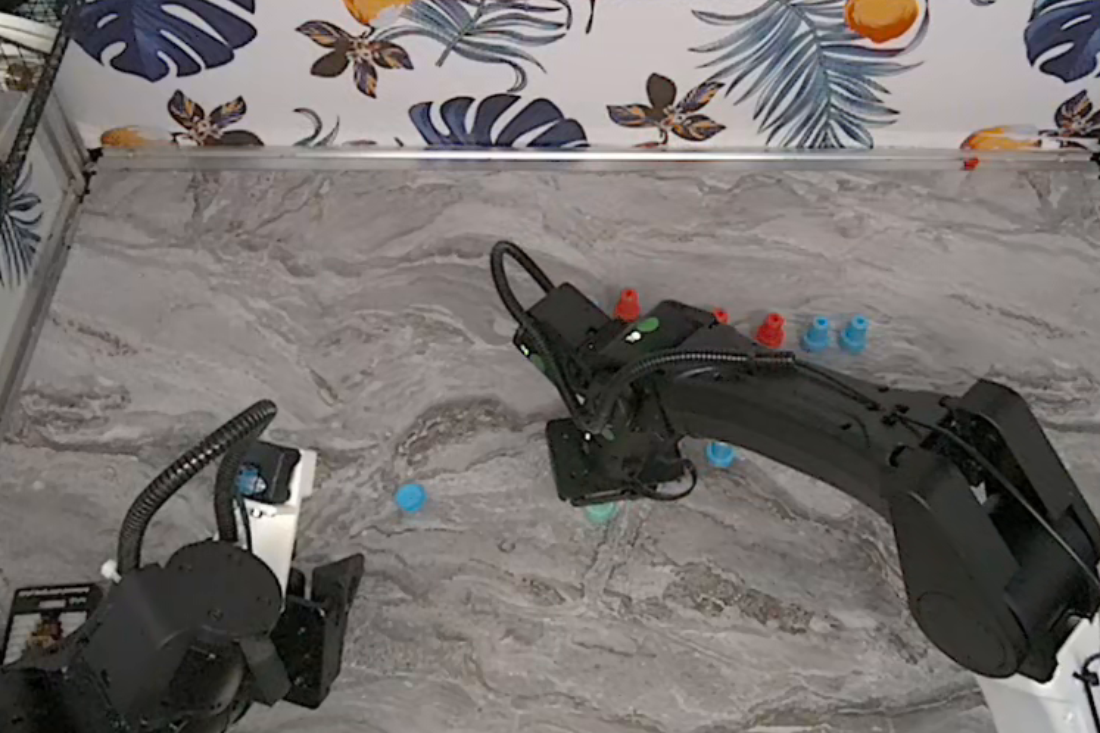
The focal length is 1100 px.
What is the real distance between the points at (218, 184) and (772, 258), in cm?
61.1
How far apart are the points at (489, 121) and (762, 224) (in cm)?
33.1
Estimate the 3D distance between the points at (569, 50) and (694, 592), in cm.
57.1
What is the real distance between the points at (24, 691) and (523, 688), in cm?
46.0
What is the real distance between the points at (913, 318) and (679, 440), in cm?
51.4
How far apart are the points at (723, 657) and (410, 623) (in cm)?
25.8
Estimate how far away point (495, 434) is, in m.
1.022
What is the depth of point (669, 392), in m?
0.674
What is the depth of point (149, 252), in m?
1.163
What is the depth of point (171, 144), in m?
1.286
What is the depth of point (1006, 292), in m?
1.132
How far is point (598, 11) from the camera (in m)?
1.134
